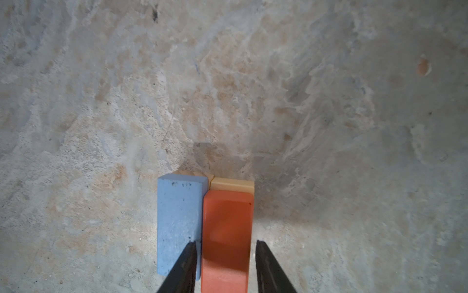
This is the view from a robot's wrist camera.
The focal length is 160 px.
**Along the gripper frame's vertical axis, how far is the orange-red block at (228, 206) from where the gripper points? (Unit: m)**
Up: 0.02 m.

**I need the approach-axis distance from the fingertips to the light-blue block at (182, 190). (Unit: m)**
0.02 m.

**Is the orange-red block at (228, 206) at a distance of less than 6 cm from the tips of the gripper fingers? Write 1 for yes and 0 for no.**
1

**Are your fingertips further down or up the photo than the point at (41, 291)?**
Up.

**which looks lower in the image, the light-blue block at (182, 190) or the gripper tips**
The gripper tips.

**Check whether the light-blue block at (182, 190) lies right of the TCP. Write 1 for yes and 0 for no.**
0

